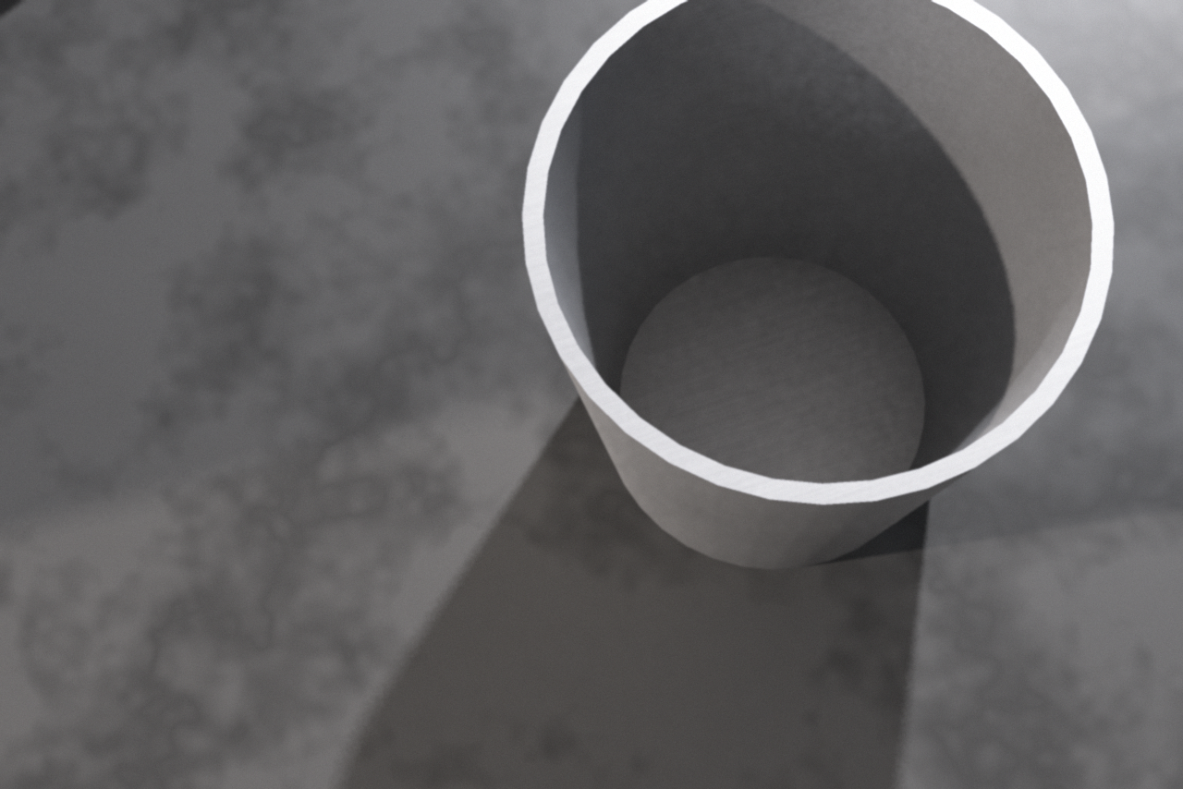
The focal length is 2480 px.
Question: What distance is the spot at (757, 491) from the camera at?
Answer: 35.0cm.

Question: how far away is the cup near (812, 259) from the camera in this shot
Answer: 45.0cm.

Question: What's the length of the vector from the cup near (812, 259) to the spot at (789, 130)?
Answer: 4.1cm.

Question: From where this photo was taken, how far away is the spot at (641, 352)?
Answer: 44.6cm.

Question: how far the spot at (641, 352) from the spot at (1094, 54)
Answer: 10.6cm.

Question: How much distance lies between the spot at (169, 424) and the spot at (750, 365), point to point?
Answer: 10.5cm.

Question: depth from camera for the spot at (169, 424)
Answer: 44.5cm.

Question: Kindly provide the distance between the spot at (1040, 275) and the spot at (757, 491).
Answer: 6.6cm.

